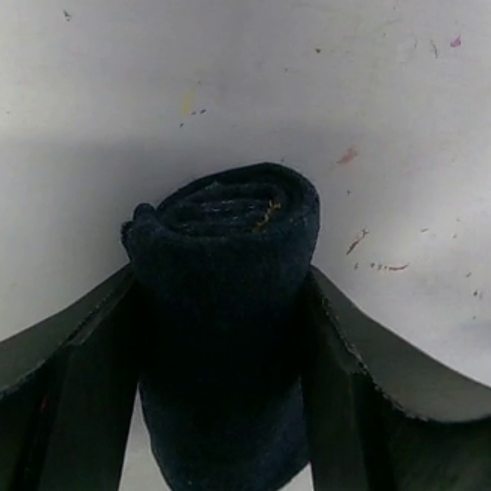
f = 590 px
Operator: How far is the navy sock from the end effector fingertips?
Robot: 0.028 m
